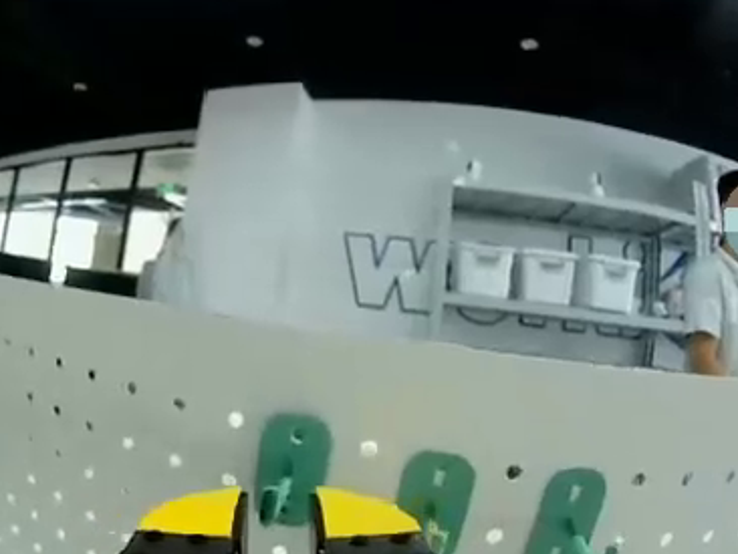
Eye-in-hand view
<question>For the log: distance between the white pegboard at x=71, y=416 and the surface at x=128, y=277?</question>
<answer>3.19 m</answer>
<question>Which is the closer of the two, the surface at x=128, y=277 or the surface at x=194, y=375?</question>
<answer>the surface at x=194, y=375</answer>
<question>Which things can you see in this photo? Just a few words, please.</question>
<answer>Pegboard, hooks, shelves, bins, a masked person, gripper</answer>
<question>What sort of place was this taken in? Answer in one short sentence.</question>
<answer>It's an indoor workspace with white walls and a dark ceiling.</answer>
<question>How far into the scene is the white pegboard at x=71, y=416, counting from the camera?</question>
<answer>0.16 m</answer>
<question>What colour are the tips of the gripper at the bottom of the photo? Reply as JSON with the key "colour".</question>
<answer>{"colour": "yellow"}</answer>
